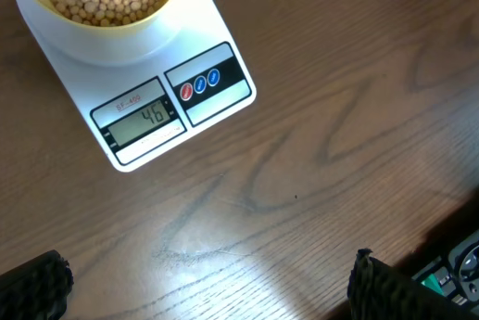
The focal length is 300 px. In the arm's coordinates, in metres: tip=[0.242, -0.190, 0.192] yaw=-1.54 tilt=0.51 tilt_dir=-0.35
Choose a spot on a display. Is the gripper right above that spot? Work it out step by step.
Display: pixel (151, 116)
Spot straight below the gripper: (169, 204)
Error right in the picture ≈ -0.018 m
Error up in the picture ≈ 0.082 m
Picture right, in the arm's axes = (cos(yaw), sin(yaw)) = (cos(-1.54), sin(-1.54)) = (0.031, -1.000)
Picture up, in the arm's axes = (-sin(yaw), cos(yaw)) = (1.000, 0.031)
Move = error right · picture right + error up · picture up = -0.018 · (0.031, -1.000) + 0.082 · (1.000, 0.031) = (0.081, 0.021) m
Target = tip + move = (0.242, -0.190) + (0.081, 0.021) = (0.323, -0.169) m
Distance to move = √(0.081² + 0.021²) = 0.084 m
Lined up (within 0.02 m)? 0.084 ≥ 0.02, so no
